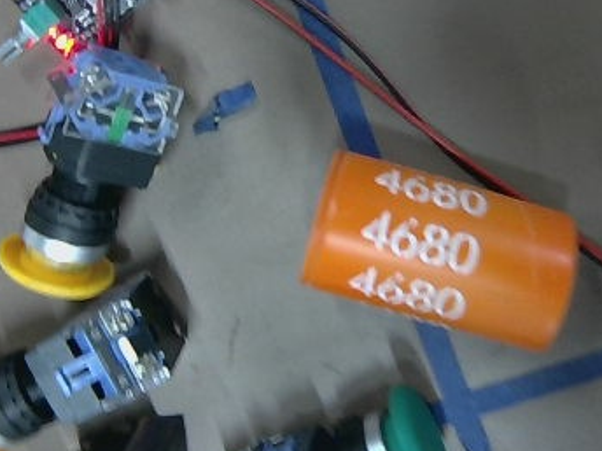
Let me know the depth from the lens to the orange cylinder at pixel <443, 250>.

9.6 inches

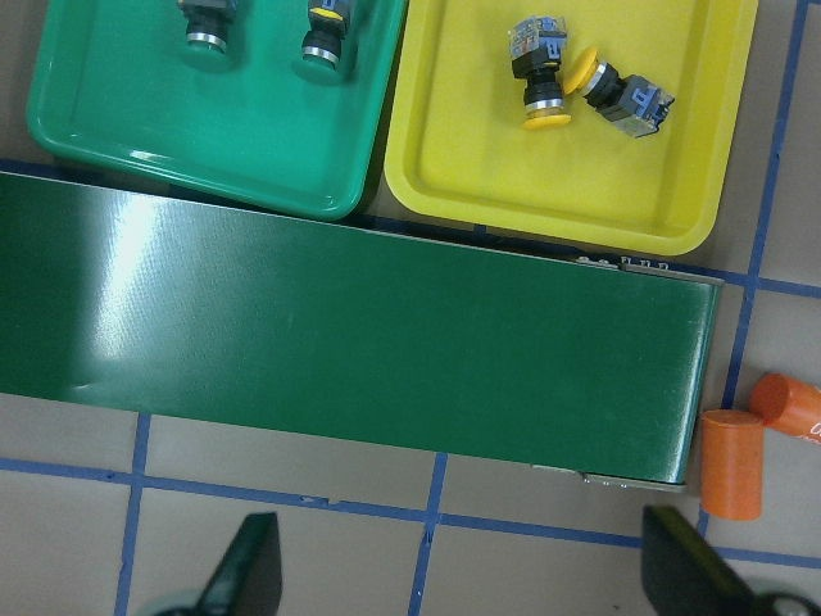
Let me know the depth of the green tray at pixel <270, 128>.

18.6 inches

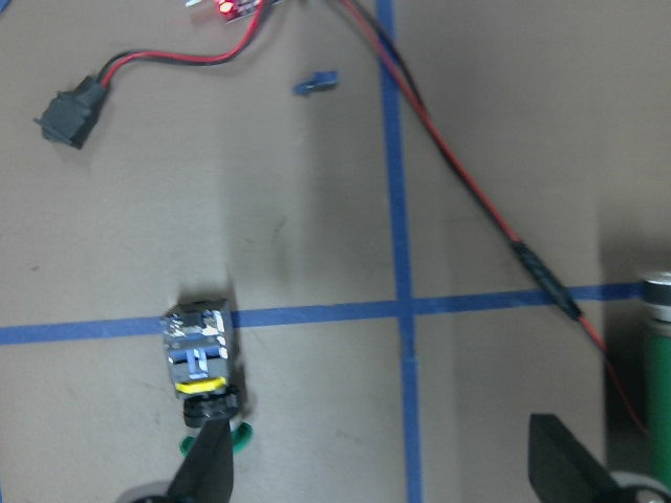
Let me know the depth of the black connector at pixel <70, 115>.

9.7 inches

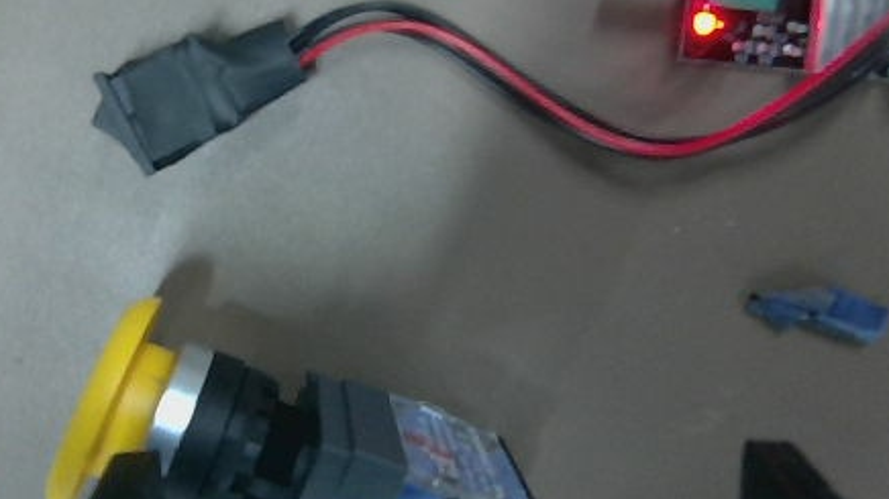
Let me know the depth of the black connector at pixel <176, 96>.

6.8 inches

